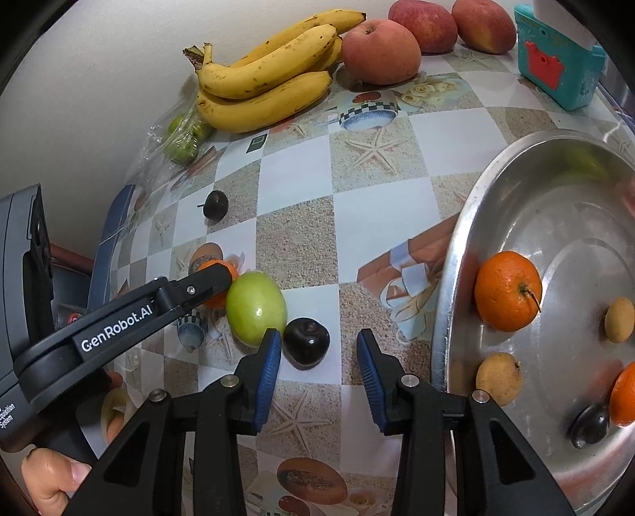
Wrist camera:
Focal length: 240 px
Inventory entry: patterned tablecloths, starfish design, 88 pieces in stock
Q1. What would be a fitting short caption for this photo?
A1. Gripper reaching over a fruit-covered table

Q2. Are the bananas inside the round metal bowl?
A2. No, they are lying on the tablecloth.

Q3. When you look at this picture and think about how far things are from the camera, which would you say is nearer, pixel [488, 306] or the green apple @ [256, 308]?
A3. pixel [488, 306]

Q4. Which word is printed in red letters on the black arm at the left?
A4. The lettering is white: "roboception"

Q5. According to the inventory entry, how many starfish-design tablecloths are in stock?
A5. 88 pieces

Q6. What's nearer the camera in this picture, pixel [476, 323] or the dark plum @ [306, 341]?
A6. pixel [476, 323]

